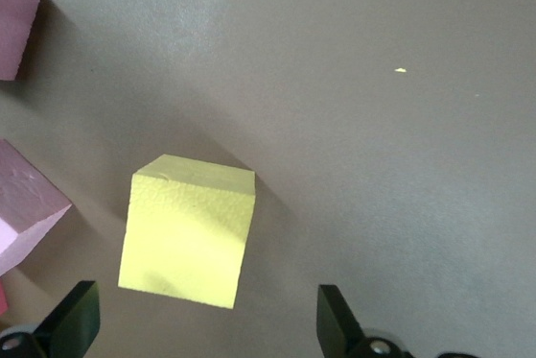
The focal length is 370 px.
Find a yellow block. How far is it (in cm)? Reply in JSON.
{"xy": [188, 231], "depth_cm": 18.0}
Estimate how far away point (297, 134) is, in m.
0.232
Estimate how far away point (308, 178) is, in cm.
23.7
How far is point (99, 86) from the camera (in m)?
0.233
